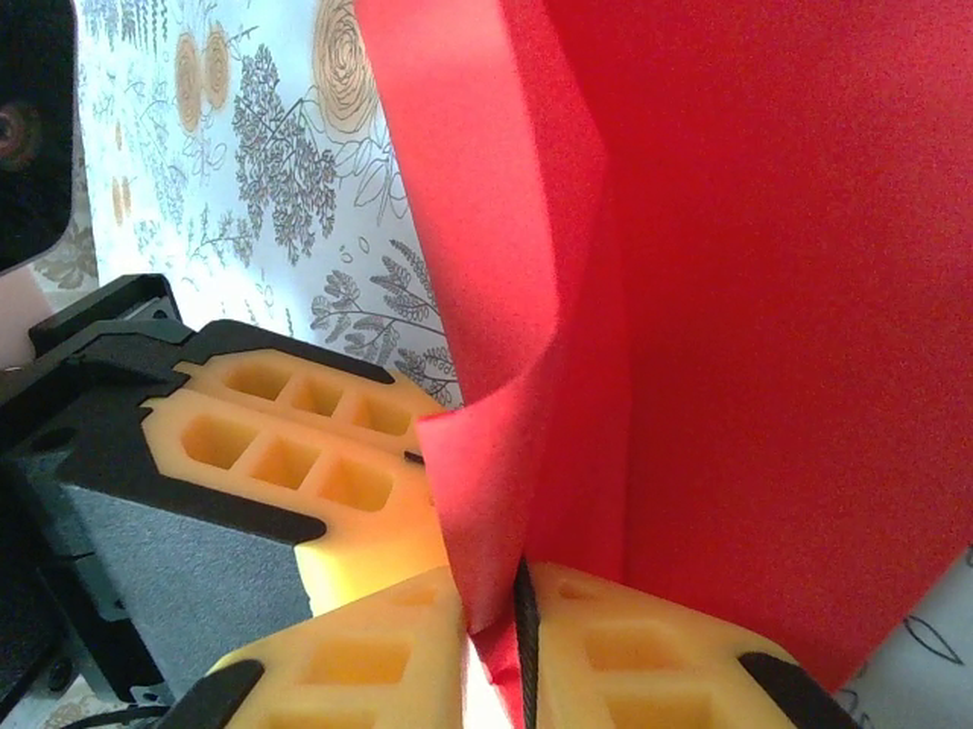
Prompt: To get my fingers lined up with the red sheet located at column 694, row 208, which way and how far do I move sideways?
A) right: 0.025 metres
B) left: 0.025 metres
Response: A

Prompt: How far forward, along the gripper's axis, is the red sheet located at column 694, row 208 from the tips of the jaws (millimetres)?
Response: 7 millimetres

